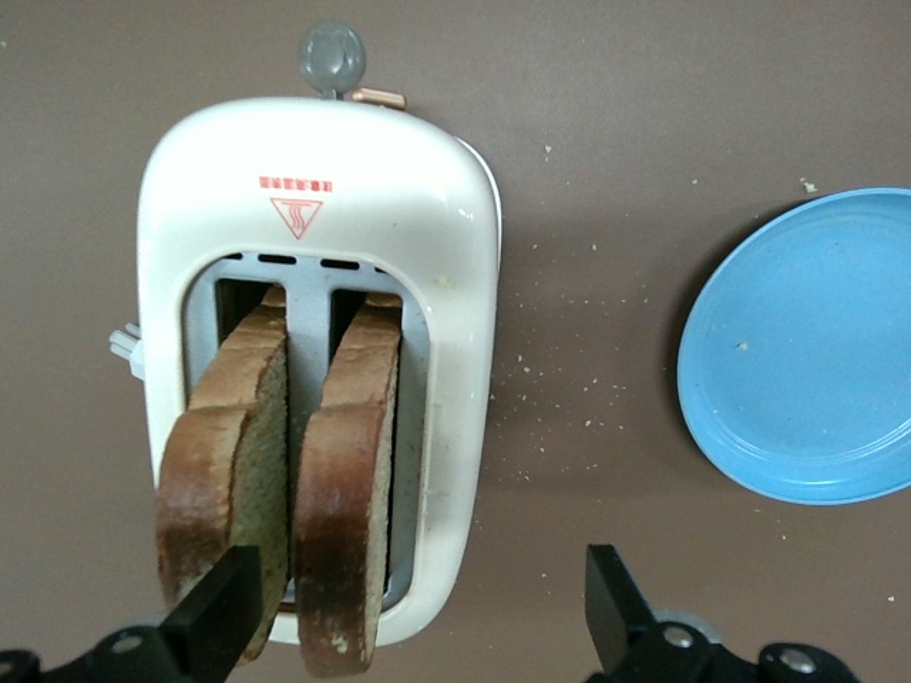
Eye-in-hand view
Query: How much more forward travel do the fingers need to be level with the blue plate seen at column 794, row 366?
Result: 188 mm
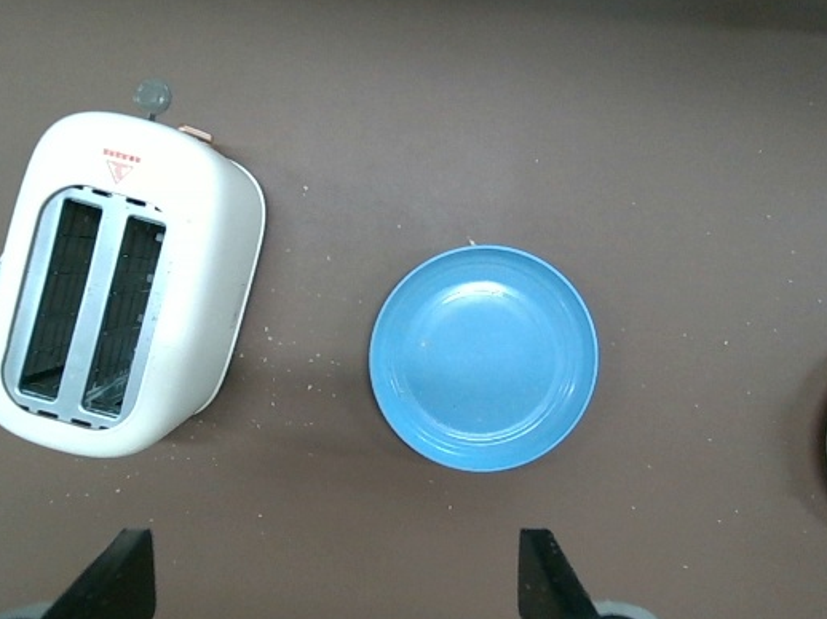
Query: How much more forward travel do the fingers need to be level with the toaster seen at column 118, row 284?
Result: 250 mm
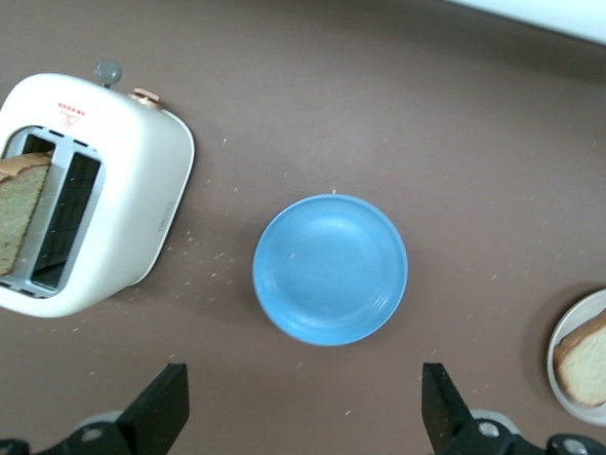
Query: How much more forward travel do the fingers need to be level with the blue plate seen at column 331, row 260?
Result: 364 mm
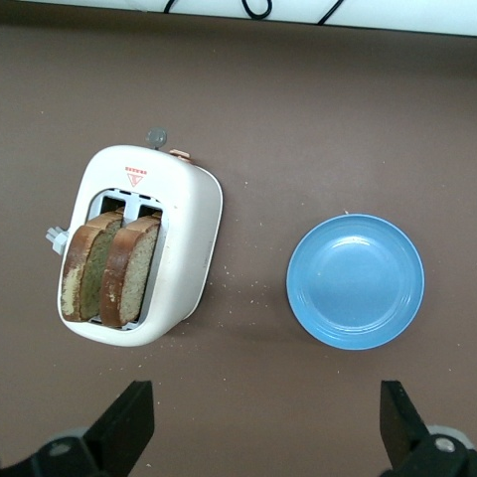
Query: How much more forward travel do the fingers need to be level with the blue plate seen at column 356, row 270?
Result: 409 mm
